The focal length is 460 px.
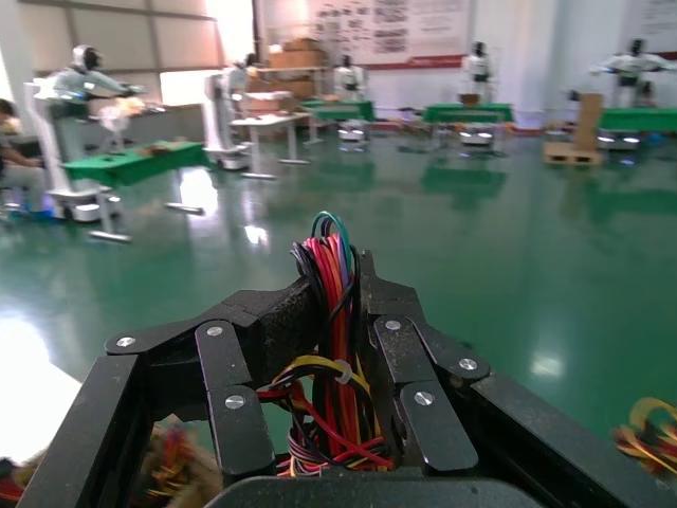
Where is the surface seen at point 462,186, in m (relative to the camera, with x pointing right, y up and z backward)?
(1.204, 0.654, -4.573)

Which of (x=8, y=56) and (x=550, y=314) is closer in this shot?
(x=550, y=314)

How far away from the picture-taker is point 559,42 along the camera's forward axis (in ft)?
19.093

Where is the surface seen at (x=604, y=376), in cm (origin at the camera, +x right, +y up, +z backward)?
(116.0, -53.5, -206.1)

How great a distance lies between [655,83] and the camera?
219.14 inches

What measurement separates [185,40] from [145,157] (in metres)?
3.370

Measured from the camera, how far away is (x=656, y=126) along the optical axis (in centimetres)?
510.3

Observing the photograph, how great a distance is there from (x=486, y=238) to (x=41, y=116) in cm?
379.3

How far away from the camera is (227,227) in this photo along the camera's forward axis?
145.81 inches

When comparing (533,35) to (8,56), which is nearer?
(8,56)

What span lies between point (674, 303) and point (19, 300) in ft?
12.245

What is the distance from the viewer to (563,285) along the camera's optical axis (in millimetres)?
2769

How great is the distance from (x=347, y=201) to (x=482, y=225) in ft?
4.202

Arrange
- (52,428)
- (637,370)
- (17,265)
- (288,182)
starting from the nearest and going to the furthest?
1. (52,428)
2. (637,370)
3. (17,265)
4. (288,182)

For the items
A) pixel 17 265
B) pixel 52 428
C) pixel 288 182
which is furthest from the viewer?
pixel 288 182

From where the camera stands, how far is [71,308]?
2.553m

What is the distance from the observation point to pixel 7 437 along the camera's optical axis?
0.877m

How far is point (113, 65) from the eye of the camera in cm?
547.9

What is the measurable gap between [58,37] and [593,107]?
590.2 centimetres

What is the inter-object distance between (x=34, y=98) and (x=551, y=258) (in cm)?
423.6

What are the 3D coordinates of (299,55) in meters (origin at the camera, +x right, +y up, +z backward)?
(-0.597, 3.024, -7.029)

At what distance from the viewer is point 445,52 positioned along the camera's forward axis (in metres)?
6.420

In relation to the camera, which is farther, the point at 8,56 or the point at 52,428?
the point at 8,56
